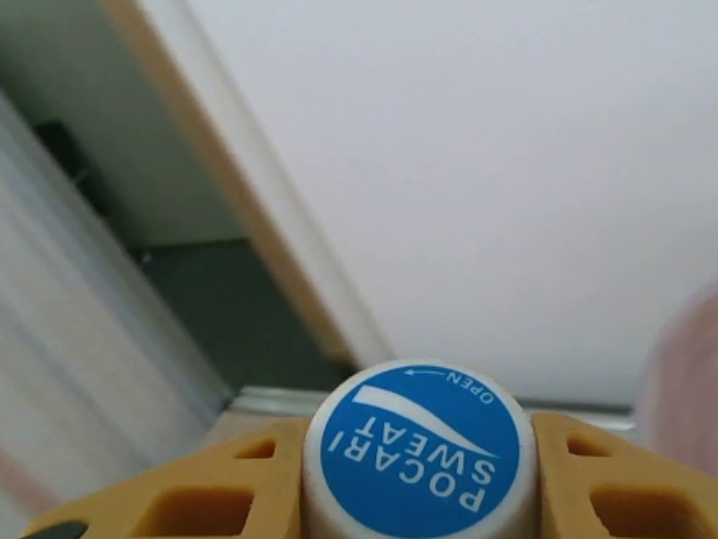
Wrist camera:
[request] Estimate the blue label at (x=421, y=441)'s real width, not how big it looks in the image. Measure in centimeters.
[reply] roughly 2.3 cm
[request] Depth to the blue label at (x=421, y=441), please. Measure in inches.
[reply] roughly 3.1 in
